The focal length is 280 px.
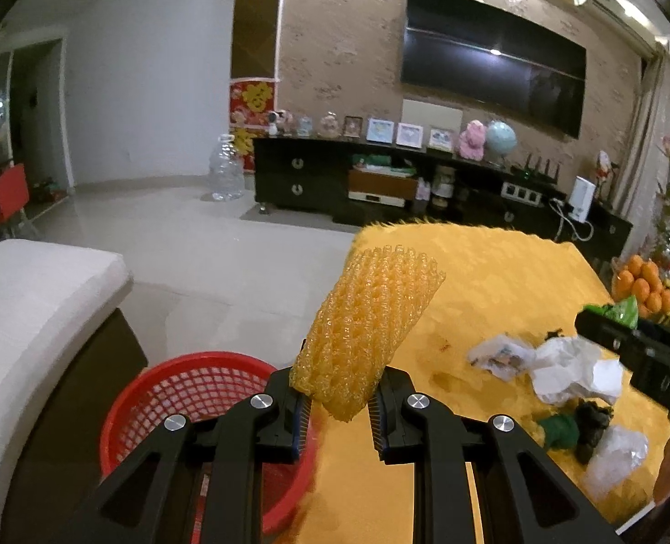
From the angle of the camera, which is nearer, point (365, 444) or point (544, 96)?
point (365, 444)

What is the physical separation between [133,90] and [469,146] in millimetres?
2580

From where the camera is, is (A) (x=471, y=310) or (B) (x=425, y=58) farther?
(B) (x=425, y=58)

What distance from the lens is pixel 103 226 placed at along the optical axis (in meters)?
1.428

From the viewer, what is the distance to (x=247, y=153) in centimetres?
176.6

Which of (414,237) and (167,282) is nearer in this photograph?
(414,237)

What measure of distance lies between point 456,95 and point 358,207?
96.4 cm

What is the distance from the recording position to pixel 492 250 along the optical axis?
538 millimetres

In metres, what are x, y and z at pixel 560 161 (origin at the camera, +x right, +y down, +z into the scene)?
(1.551, -0.783, 1.375)

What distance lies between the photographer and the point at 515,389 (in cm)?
25.8

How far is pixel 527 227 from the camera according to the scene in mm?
1223

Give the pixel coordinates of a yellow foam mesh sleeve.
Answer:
[366,324]

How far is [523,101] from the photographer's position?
117.5 cm

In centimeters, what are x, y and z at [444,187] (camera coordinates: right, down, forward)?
(61.0, -47.1, 144.5)

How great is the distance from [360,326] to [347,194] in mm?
1393

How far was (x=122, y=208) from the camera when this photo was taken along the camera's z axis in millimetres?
1649

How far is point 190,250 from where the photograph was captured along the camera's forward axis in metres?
1.213

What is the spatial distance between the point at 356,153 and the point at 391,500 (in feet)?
4.586
